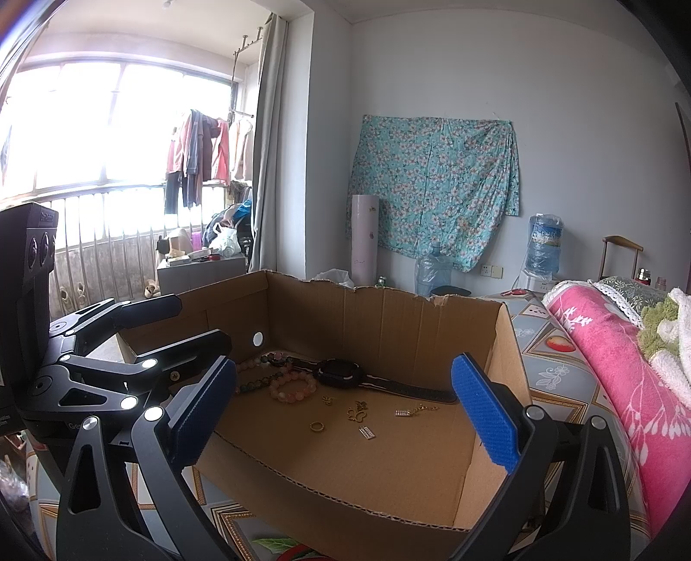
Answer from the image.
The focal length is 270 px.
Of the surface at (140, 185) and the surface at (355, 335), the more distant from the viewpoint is the surface at (140, 185).
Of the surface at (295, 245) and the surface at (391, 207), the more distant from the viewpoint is the surface at (391, 207).
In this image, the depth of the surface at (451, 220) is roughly 2.01 meters.
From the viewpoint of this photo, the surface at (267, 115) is 1.79 meters away.
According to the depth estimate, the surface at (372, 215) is 2.11 meters from the camera.
